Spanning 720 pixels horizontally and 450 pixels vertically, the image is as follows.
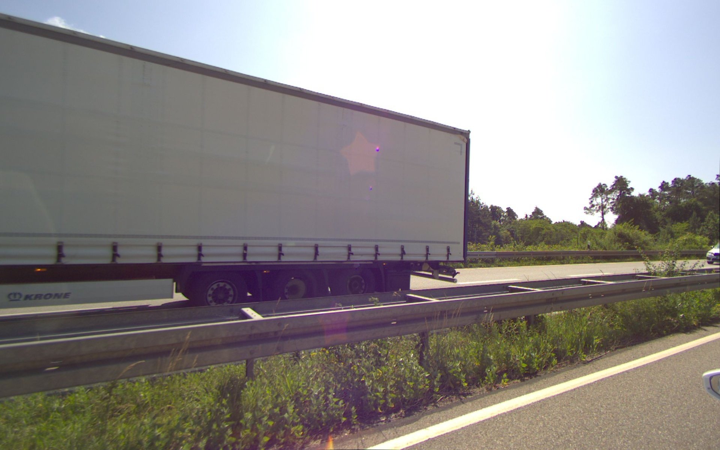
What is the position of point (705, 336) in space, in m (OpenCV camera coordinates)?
(5.24, 1.59, 5.63)

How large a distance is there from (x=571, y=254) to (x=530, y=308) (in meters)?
20.8

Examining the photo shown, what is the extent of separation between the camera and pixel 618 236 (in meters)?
26.8

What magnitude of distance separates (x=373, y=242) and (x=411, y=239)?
950 mm

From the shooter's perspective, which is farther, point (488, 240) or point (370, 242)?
point (488, 240)

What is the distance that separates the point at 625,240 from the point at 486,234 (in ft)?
76.8

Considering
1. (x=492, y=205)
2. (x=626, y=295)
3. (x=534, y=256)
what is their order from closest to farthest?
(x=626, y=295)
(x=492, y=205)
(x=534, y=256)

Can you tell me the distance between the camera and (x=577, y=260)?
70.7 ft

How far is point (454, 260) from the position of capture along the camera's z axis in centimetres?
888

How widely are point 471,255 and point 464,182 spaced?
1737mm

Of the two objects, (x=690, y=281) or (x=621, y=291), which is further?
(x=690, y=281)

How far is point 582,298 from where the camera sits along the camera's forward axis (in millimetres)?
5504

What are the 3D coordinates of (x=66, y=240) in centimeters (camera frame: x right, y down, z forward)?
(-396, 17, 494)

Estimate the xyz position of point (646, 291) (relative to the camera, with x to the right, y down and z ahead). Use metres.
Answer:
(5.01, 1.09, 6.52)

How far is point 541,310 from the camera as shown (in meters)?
4.87

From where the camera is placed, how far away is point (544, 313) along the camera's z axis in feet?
16.3

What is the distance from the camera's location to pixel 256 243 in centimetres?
633

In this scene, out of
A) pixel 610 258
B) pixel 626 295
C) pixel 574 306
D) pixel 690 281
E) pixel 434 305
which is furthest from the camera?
pixel 610 258

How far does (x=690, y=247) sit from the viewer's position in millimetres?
29728

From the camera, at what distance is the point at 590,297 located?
558 centimetres

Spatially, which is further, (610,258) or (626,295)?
(610,258)

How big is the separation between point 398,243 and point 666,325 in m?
4.81

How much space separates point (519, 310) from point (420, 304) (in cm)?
140
